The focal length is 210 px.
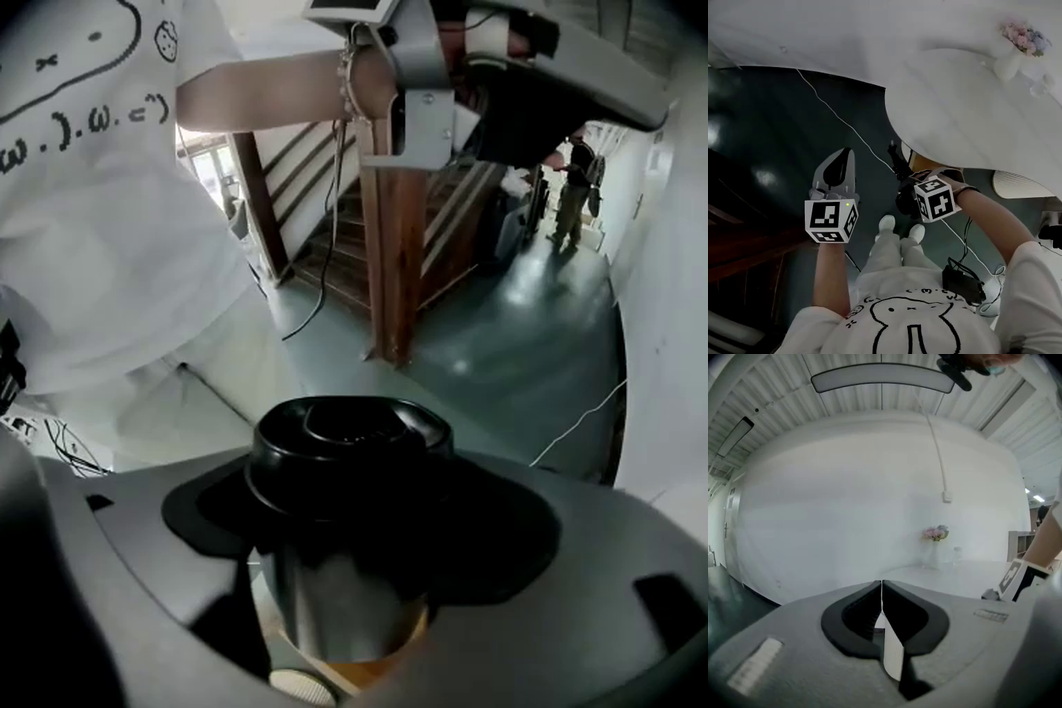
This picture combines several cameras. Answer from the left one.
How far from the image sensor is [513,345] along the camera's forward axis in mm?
1087

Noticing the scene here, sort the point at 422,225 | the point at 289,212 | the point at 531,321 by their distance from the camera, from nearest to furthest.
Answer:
the point at 422,225, the point at 531,321, the point at 289,212

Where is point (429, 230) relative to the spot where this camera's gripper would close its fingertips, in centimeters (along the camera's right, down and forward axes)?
(34.6, -61.1, 72.2)

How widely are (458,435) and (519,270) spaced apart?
67.89 inches

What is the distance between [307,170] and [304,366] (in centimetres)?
166.2

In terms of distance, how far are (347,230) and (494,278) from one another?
132.8 centimetres

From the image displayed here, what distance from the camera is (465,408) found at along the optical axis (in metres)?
0.917

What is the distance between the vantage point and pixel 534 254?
1.745 metres

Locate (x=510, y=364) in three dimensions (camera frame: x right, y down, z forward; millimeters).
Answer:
(884, 62, 1013)

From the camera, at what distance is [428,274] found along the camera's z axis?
114.5 cm

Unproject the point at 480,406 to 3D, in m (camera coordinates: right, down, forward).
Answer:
(0.613, 0.255, 0.909)

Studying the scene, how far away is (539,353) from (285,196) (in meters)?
2.208

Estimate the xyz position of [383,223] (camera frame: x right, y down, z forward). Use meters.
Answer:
(0.096, -0.426, 0.609)

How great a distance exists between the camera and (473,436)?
831mm

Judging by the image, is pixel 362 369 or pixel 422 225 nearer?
pixel 422 225

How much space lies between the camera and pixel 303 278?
1.738 meters

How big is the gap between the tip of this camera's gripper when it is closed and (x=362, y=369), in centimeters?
104.3

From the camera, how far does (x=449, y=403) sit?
0.949m

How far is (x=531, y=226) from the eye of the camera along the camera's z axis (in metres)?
1.991

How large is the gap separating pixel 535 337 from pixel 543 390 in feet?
1.316

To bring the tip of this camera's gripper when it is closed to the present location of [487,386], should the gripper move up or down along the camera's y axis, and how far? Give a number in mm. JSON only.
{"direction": "down", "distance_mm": 120}

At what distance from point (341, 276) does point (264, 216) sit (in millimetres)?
825

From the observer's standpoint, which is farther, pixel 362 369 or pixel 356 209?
pixel 356 209

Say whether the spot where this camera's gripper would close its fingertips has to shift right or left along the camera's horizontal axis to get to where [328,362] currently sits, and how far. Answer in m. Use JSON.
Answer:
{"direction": "left", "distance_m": 0.143}

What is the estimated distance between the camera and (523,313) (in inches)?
48.65

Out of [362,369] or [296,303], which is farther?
[296,303]

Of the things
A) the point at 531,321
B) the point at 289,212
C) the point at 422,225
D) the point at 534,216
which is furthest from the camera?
the point at 534,216
